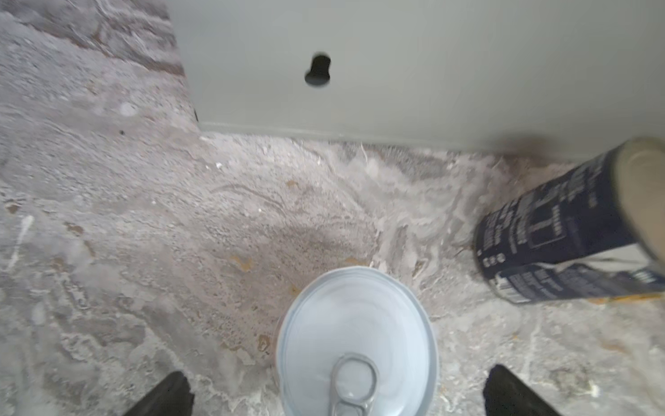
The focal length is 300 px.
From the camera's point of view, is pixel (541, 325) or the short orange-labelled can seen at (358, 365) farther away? pixel (541, 325)
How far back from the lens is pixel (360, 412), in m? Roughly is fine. 0.13 m
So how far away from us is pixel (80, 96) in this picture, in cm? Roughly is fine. 21 cm
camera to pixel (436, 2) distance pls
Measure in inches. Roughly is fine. 5 in
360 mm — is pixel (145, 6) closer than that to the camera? yes
